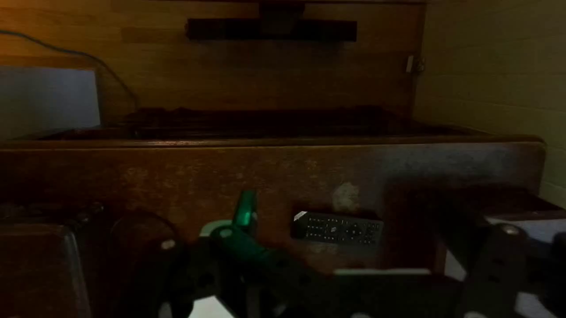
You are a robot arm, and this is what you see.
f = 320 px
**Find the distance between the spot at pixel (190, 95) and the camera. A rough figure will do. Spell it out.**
One thousand two hundred forty-five millimetres

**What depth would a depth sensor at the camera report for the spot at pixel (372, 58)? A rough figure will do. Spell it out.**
One thousand two hundred sixty-five millimetres

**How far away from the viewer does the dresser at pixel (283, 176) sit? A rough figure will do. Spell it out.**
Five hundred sixty-five millimetres

